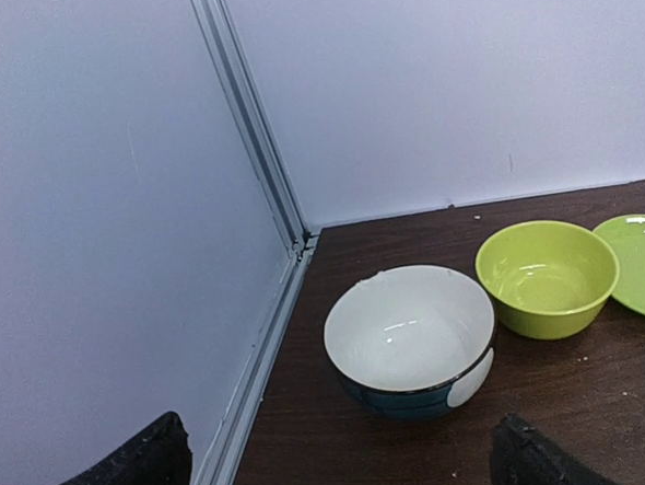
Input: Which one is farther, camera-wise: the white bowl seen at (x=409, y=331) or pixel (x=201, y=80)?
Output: pixel (x=201, y=80)
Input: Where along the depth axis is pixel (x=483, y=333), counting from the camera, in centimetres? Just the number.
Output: 20.7
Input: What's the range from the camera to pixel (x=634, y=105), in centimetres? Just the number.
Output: 33.9
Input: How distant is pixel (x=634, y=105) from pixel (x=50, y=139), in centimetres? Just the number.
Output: 61.7
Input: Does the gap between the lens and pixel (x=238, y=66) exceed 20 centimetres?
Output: Yes
